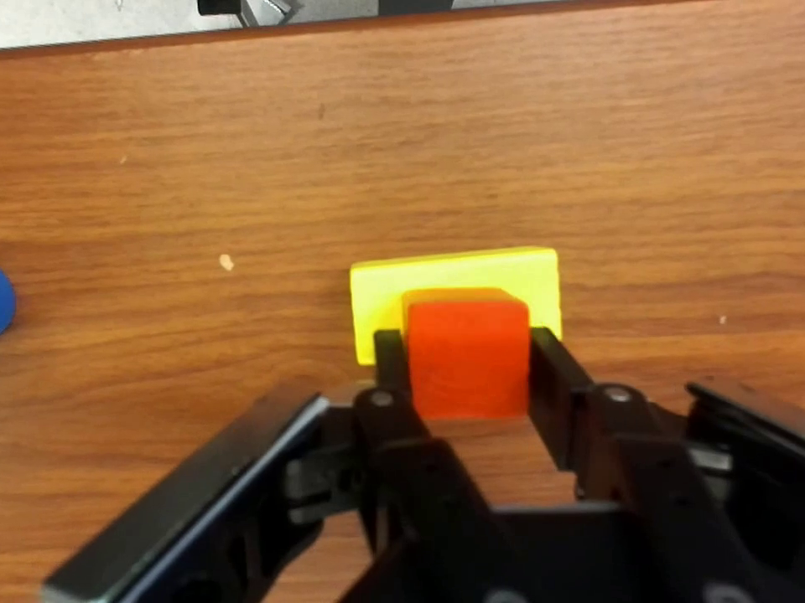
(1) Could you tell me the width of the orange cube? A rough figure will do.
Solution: 3 cm.
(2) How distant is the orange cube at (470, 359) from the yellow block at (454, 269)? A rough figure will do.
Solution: 3 cm.
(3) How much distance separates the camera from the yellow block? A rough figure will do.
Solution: 18 cm.
